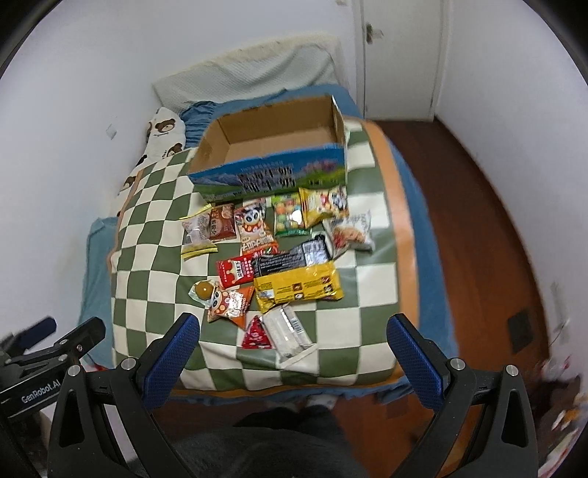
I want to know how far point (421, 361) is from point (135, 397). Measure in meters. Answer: 0.102 meters.
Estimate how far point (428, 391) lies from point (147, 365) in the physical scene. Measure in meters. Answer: 0.102 meters.
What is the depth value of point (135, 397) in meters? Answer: 0.048 meters.
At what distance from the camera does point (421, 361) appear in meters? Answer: 0.072 meters.
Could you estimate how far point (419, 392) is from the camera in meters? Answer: 0.069 meters.
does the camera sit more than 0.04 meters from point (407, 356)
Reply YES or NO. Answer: YES.
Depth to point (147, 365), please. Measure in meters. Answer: 0.061 meters.
